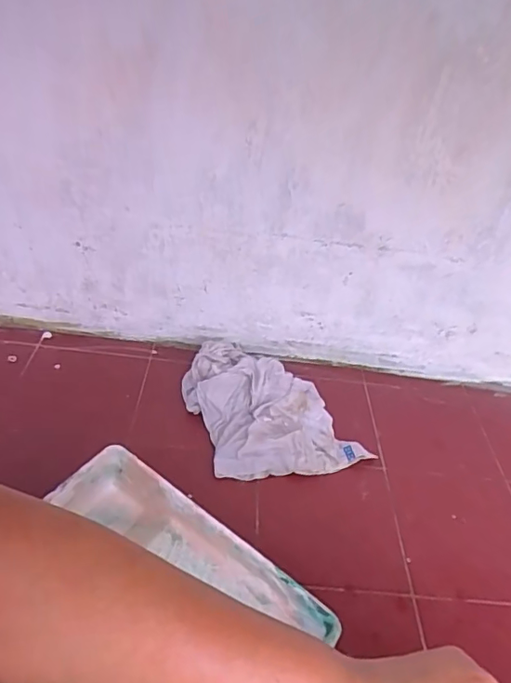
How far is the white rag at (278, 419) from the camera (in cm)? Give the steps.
Endpoints: (182, 378), (375, 457)
Actual span ~ 34.4 cm
Span in the image = sqrt((375 - 182)**2 + (457 - 378)**2) = 209 px
Focal length ~ 520 px
Distance = focal length * actual span / span in the image = 520 * 34.4 / 209 = 85.6 cm
